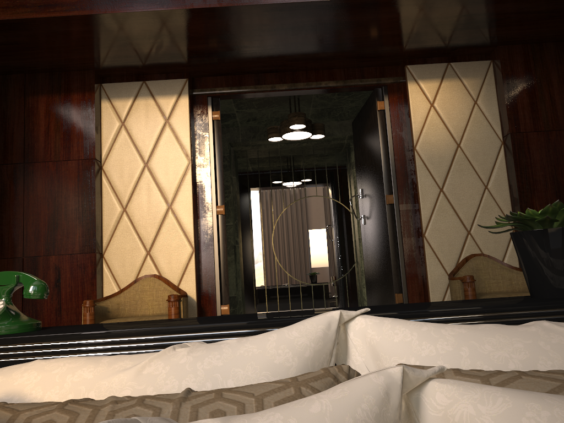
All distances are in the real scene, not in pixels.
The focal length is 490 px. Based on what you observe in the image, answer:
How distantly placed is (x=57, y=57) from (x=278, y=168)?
2.61m

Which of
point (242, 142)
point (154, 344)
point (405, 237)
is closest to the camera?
point (154, 344)

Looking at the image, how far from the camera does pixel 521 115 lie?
321 cm

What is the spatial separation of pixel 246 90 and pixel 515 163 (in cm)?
186

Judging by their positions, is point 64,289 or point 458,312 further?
point 64,289

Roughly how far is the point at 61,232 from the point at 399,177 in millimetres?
2254

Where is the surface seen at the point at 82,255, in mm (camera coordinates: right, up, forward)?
(-1257, -279, 3075)

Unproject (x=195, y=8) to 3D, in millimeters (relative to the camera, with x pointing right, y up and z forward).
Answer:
(-464, 1086, 2613)

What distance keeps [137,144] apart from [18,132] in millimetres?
761

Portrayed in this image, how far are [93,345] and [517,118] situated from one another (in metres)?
3.09

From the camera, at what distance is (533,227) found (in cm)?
107

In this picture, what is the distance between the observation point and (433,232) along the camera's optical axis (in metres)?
3.19

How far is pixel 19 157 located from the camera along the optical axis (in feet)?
10.4

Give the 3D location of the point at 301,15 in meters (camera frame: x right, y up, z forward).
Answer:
(0.11, 1.10, 2.75)

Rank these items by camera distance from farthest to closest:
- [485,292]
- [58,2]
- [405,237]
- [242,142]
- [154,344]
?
[242,142] > [405,237] > [485,292] > [58,2] > [154,344]

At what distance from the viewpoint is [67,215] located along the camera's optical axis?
10.2ft

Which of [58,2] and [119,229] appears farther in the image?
[119,229]

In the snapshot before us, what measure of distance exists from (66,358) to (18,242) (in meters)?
2.73

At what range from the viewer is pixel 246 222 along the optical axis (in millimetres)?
5130

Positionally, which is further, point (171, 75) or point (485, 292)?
point (171, 75)

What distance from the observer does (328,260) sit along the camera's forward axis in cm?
507

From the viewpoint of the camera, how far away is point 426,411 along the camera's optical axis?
378 mm

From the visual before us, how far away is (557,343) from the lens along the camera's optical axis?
670mm
